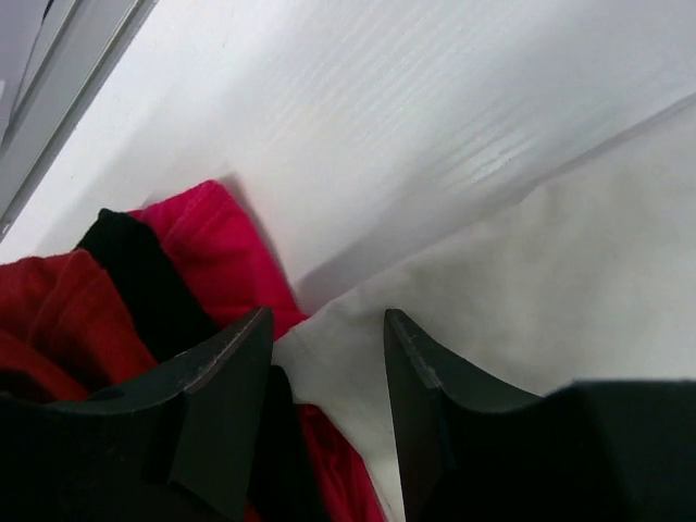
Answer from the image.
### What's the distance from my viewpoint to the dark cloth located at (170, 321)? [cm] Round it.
15

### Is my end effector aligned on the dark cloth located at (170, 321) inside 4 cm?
no

